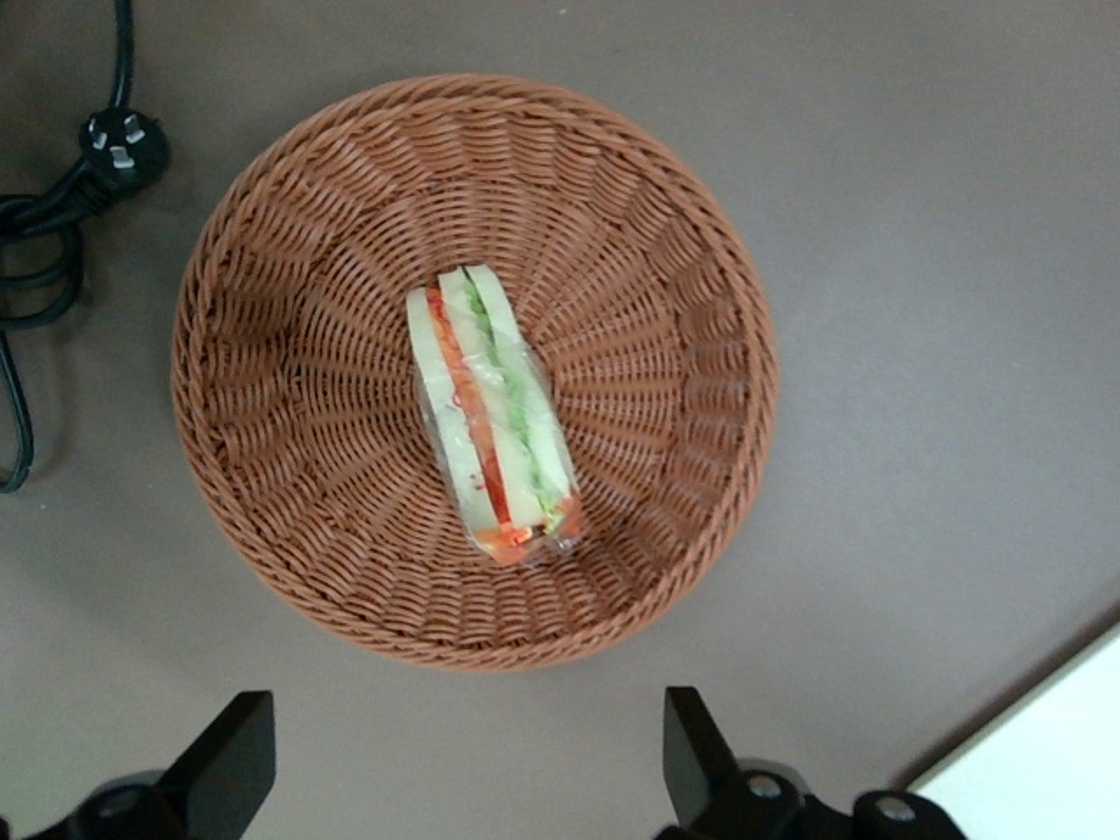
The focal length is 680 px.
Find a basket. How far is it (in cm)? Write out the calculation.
Location: (417, 179)
Endpoints: (174, 372), (776, 372)
Span in the image = 776 - 174 = 602 px
True span ≈ 28.8 cm
Distance from the camera = focal length · true span / span in the image = 680 · 28.8 / 602 = 32.5 cm
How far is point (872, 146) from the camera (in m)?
0.356
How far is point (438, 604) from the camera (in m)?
0.375
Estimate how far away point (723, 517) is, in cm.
34.1
